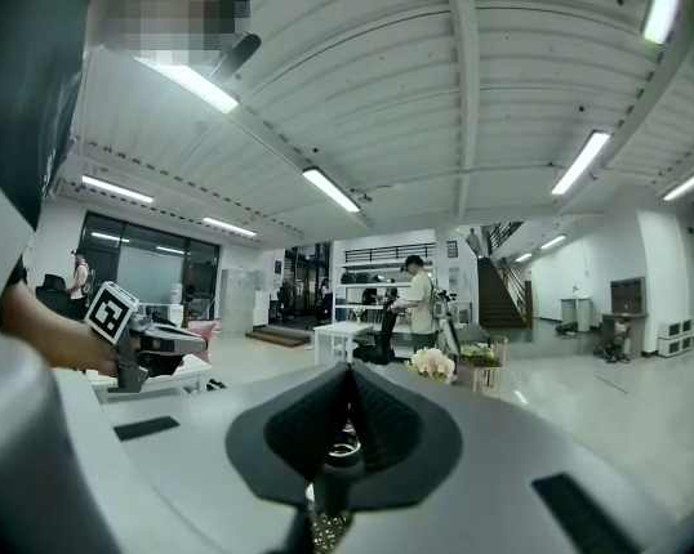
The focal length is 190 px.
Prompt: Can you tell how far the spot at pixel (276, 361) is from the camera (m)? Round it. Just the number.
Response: 3.21

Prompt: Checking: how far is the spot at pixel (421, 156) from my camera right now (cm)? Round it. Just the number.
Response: 209

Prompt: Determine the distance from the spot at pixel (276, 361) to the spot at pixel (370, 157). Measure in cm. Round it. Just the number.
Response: 351

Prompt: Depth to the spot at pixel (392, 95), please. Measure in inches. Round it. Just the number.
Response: 51

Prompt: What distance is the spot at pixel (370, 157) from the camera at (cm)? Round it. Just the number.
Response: 219

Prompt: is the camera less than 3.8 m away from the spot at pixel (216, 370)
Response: Yes.

